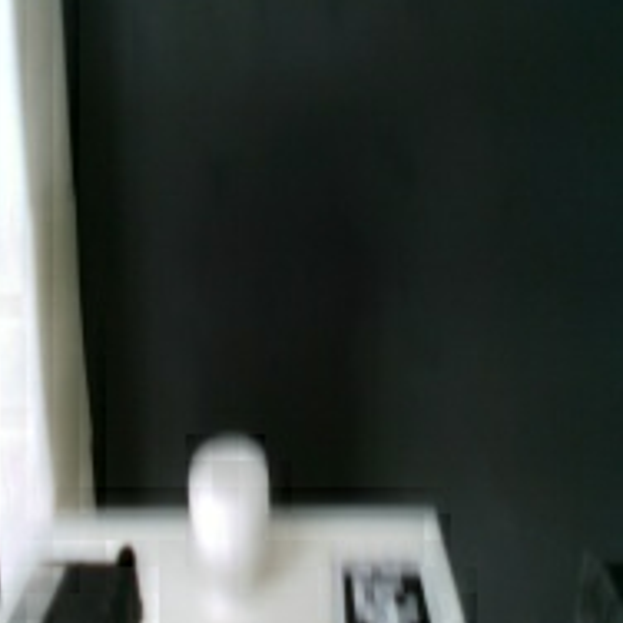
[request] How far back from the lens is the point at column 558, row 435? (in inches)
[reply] 7.8 in.
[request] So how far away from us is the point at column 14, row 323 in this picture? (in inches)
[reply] 6.5 in.
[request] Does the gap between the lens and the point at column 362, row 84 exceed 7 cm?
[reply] Yes.
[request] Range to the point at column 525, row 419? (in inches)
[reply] 7.8 in.
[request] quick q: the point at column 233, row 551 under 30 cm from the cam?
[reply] Yes.
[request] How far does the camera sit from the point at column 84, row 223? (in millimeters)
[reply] 190 mm.
